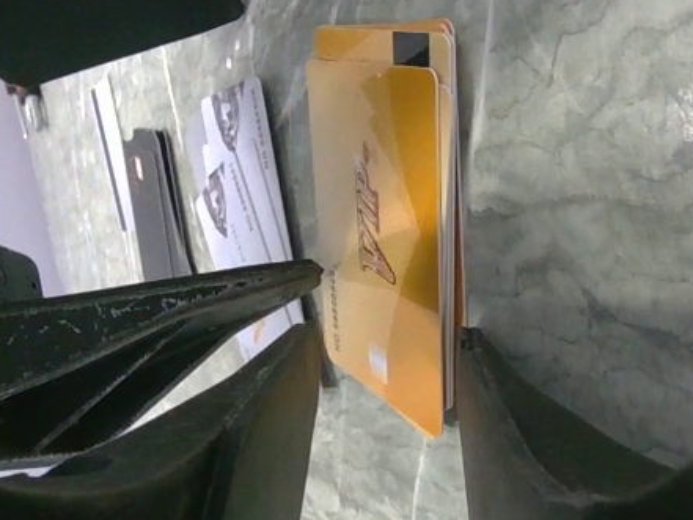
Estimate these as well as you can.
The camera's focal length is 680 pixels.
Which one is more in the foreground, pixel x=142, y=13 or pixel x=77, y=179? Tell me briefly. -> Pixel x=142, y=13 is closer.
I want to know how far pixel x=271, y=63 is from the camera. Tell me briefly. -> Approximately 0.208 m.
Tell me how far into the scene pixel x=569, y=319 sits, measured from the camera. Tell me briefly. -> 0.124 m.
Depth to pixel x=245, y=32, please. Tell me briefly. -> Pixel x=245, y=32 sits about 0.217 m away.
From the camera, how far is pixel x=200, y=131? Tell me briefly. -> It's 0.266 m away.
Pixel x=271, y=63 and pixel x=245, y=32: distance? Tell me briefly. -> My estimate is 0.018 m.
